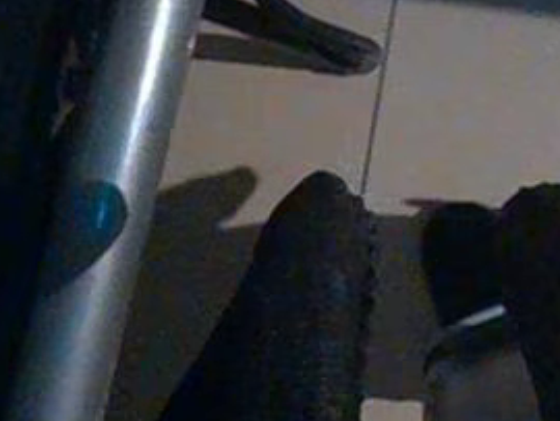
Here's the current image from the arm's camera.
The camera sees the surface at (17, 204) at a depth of 24 centimetres.
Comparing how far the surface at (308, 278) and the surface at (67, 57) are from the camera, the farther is the surface at (67, 57).
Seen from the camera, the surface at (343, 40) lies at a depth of 54 centimetres.
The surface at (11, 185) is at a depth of 24 centimetres.
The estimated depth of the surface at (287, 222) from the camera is 9 centimetres.
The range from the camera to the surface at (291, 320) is 7 centimetres.
